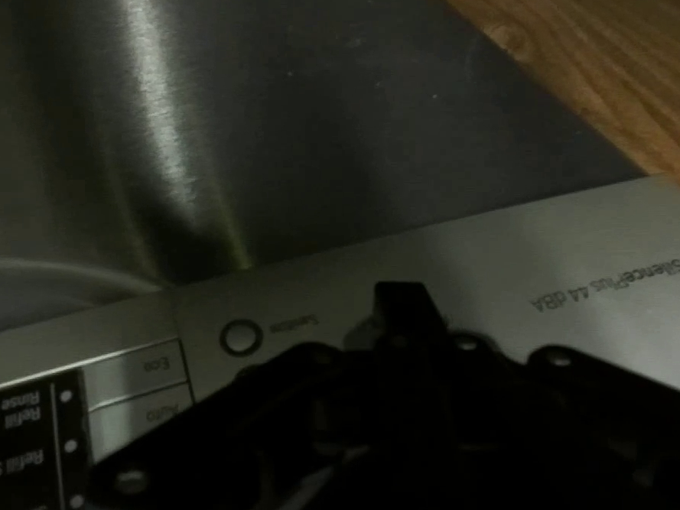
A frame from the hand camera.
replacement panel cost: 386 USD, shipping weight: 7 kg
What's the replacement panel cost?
386 USD
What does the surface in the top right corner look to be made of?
It looks like wood.
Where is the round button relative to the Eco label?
The round button is just to the right of the Eco label in the image.
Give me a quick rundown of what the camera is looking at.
It's a close, dim view of an appliance with a brushed front and a control strip with labelled buttons, seen upside down. A dark gripper covers part of the strip at the bottom, and a brown surface with visible grain shows in the top right corner.
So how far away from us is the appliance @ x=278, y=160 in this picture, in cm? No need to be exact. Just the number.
25
